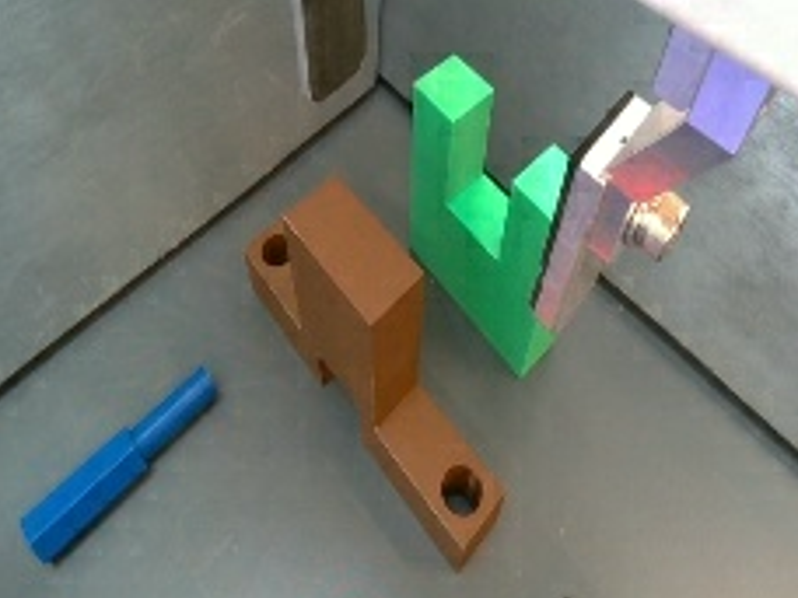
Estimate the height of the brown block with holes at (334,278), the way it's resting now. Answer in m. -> 0.100m.
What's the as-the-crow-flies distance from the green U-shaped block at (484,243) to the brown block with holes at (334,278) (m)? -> 0.101m.
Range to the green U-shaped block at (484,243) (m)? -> 0.296m.
